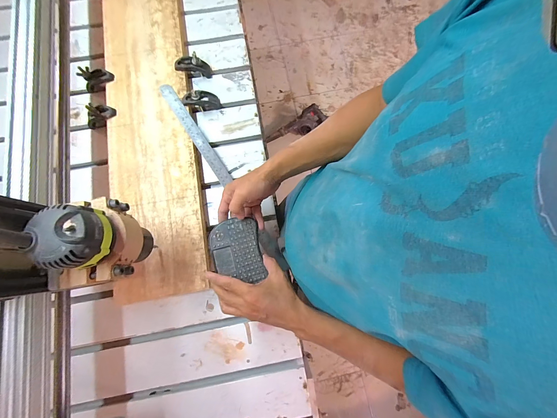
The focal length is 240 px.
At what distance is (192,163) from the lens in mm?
551

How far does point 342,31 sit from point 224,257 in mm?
1790

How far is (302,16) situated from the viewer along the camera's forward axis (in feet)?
5.184

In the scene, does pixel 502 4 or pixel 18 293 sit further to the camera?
pixel 18 293

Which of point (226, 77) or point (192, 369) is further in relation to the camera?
point (226, 77)

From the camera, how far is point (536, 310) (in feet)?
0.414

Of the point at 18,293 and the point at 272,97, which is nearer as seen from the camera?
the point at 18,293

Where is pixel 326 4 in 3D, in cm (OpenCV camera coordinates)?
(32.1, -136.5, 160.4)

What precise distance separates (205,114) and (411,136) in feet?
1.790

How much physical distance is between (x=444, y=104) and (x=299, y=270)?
302 mm

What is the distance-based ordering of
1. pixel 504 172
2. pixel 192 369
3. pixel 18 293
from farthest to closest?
pixel 192 369, pixel 18 293, pixel 504 172

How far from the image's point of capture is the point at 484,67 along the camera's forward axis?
0.154 metres

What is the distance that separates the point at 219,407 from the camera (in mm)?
476

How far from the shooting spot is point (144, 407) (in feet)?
1.551

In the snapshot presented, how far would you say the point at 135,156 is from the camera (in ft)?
1.823

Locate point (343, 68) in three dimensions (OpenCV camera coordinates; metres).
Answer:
(0.417, -0.897, 1.538)

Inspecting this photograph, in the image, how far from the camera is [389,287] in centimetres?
21.7

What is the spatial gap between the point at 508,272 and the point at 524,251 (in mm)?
15

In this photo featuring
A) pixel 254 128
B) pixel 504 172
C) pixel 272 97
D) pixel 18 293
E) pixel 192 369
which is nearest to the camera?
pixel 504 172

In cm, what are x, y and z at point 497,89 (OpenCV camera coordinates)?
(13.0, -7.1, 14.3)

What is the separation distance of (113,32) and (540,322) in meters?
0.900

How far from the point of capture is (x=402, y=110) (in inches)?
8.08

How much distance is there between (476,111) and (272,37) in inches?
69.37
